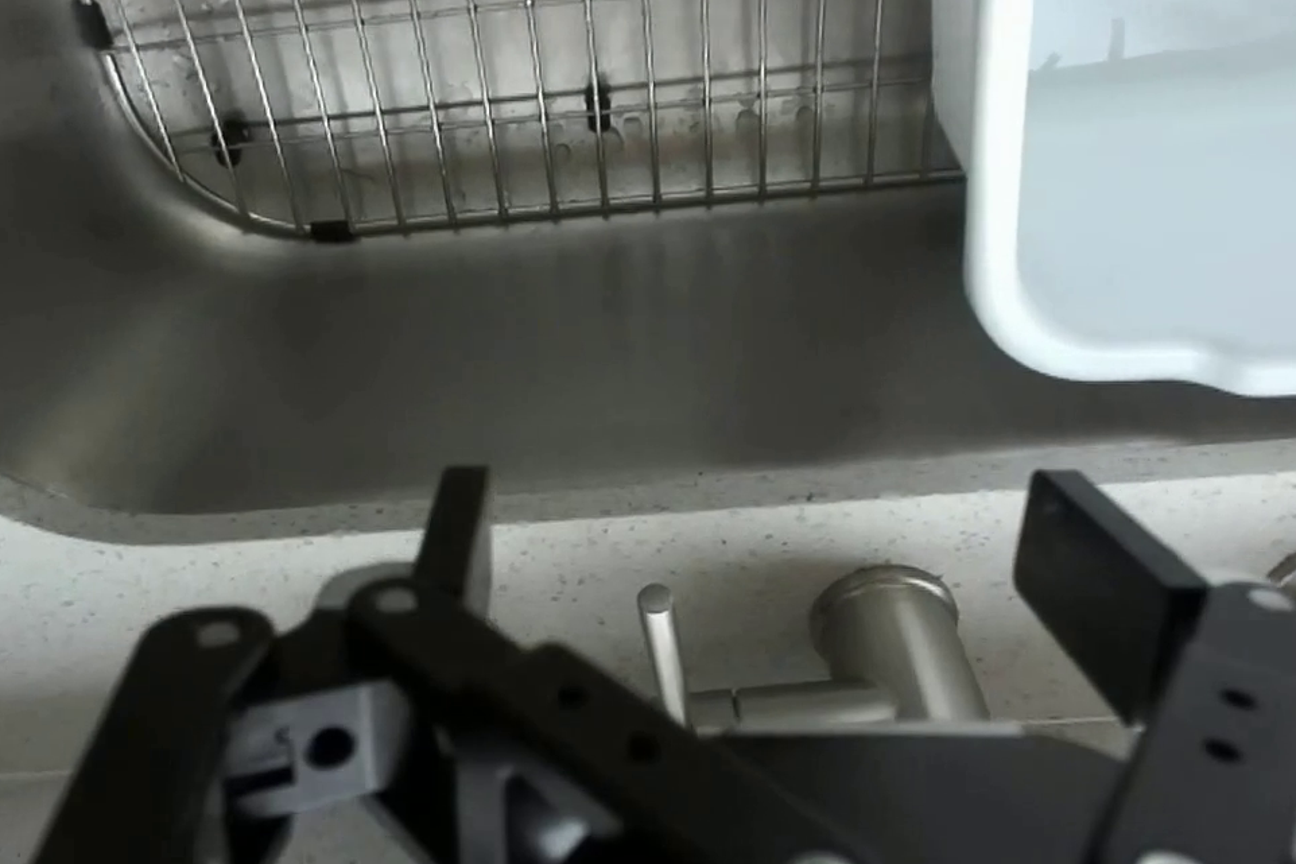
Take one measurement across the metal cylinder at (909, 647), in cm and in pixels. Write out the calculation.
Actual size ≈ 4.5 cm
Edge pixels: (830, 672), (958, 633)
Apparent size = √((958 − 830)² + (672 − 633)²) = 134 px
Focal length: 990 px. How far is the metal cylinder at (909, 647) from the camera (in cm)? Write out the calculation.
Depth = focal length × actual size / apparent size = 990 × 4.5 / 134 = 33.2 cm
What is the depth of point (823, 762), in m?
0.091
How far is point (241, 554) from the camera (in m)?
0.360
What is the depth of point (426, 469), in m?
0.386
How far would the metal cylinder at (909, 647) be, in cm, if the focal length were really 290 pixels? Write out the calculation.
Depth = focal length × actual size / apparent size = 290 × 4.5 / 134 = 9.7 cm
